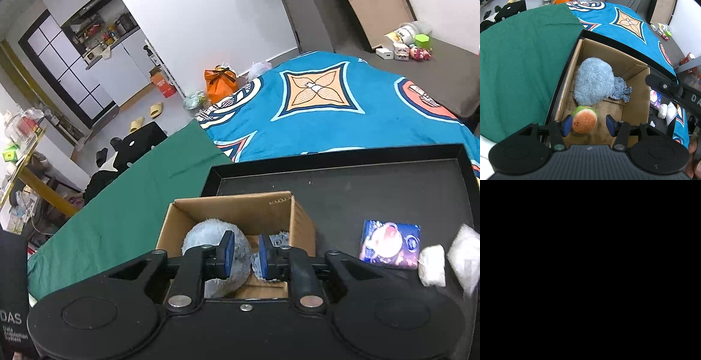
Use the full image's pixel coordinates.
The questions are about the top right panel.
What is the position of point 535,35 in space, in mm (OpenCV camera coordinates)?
(-177, -185, 263)

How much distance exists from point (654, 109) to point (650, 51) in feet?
0.82

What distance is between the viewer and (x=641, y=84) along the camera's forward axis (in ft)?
0.68

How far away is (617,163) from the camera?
45mm

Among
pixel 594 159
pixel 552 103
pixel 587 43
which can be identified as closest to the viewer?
pixel 594 159

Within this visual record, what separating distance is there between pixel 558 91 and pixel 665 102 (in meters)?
0.37

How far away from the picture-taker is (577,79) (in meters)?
0.19

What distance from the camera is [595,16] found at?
1.118 ft

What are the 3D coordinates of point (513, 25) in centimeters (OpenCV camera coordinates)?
(-29.5, -25.6, 24.9)

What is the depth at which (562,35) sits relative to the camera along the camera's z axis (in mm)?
285

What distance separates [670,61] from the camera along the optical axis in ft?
1.42

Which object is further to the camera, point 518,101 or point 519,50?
point 519,50

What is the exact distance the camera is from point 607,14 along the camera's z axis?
36.2 centimetres

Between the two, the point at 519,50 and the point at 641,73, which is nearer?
the point at 641,73

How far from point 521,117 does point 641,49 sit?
0.47 meters

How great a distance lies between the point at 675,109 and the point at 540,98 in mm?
429

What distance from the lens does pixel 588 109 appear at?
0.602ft
